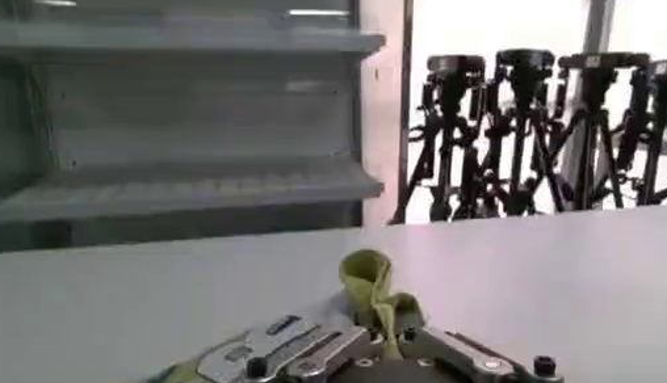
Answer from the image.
From the lens, point x=355, y=173 is about 4.0 ft away.
Relative to the camera, point x=374, y=151 sits at a depth of 4.9 ft.
Depth comparison of point x=125, y=160 and point x=457, y=316: the farther is point x=125, y=160.
The z-distance from the camera to point x=591, y=156 is 4.6 ft.
Point x=128, y=129 appears at a camera distance of 4.3 ft.
